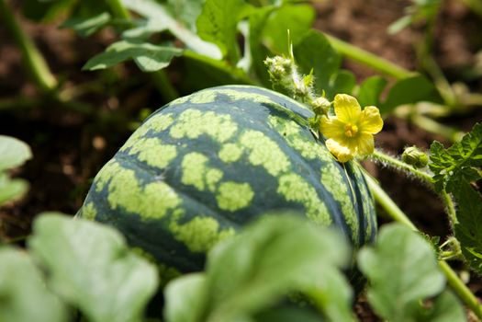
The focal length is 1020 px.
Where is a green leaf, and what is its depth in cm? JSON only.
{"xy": [135, 52], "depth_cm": 59.2}
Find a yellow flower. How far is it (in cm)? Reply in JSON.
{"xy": [351, 128], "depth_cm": 53.2}
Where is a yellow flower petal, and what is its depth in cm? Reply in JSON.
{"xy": [347, 109], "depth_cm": 53.7}
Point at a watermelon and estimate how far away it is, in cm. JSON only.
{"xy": [224, 177], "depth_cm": 49.2}
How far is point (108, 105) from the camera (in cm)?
79.2
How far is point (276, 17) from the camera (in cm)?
66.8
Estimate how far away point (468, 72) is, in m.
0.838
